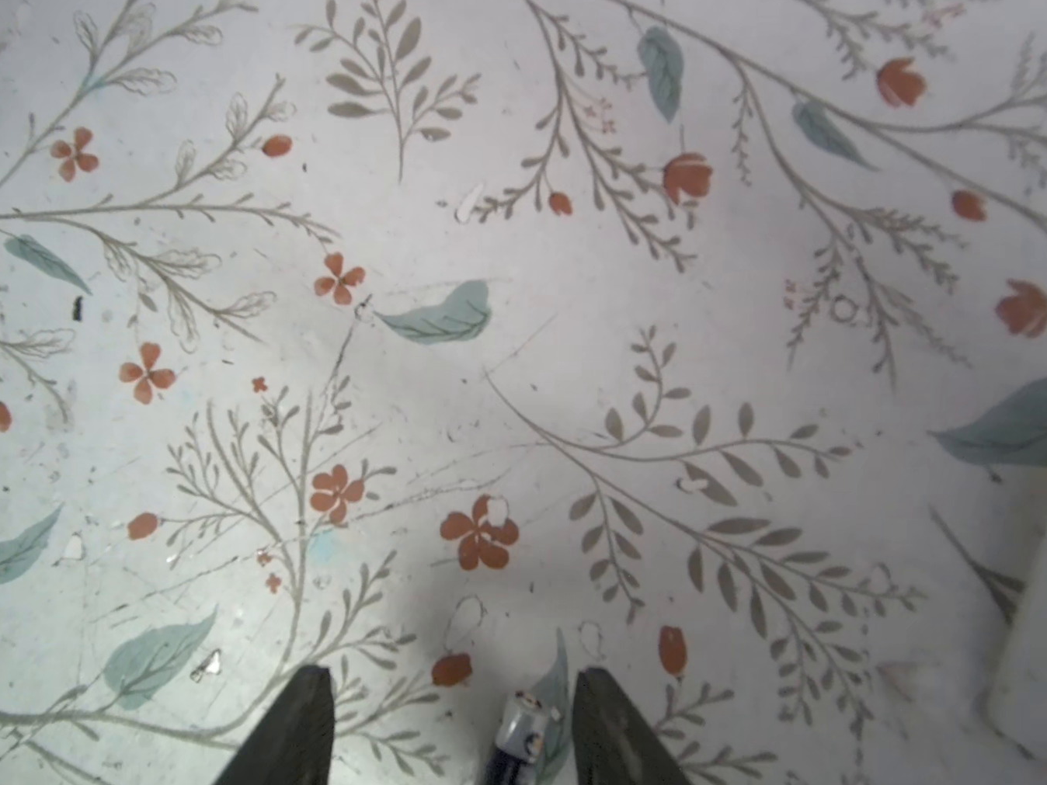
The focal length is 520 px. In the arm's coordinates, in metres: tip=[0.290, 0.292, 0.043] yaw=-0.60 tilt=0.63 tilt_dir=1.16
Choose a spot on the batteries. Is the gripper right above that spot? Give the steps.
Batteries: pixel (506, 779)
Going straight down, the gripper lands at: (462, 652)
Offset right in the image ≈ 0.010 m
Offset up in the image ≈ -0.023 m
Image right, in the arm's axes = (cos(yaw), sin(yaw)) = (cos(-0.60), sin(-0.60)) = (0.825, -0.565)
Image up, in the arm's axes = (-sin(yaw), cos(yaw)) = (0.565, 0.825)
Move = offset right × image right + offset up × image up = 0.010 × (0.825, -0.565) + (-0.023) × (0.565, 0.825) = (-0.005, -0.025) m
Goal = tip + move = (0.290, 0.292) + (-0.005, -0.025) = (0.285, 0.267) m
Length of the move = √((-0.005)² + (-0.025)²) = 0.025 m
Lined up (within 0.02 m)? 0.025 ≥ 0.02, so no
